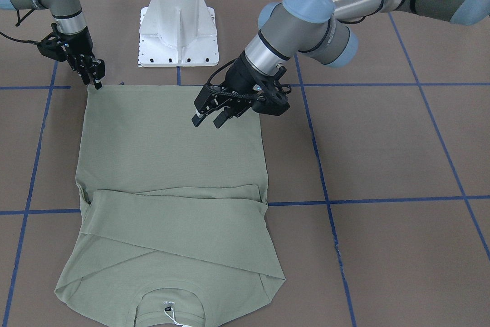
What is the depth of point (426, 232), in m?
0.835
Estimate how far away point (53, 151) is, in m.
0.880
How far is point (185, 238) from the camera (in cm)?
78.9
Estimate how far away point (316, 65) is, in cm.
106.4
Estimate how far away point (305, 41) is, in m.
0.533
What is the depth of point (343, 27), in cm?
56.2
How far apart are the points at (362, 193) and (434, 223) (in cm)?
19.9
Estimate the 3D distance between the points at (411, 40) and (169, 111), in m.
0.917
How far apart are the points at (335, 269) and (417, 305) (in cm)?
20.2
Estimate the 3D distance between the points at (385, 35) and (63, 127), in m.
1.146
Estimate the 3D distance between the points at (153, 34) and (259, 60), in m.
0.622
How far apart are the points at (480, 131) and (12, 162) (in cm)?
139.9
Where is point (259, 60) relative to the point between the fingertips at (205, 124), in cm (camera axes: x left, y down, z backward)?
-9.5, -9.3, 14.8
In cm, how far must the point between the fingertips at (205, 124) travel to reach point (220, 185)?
21.4
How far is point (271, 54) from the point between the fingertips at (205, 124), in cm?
22.0
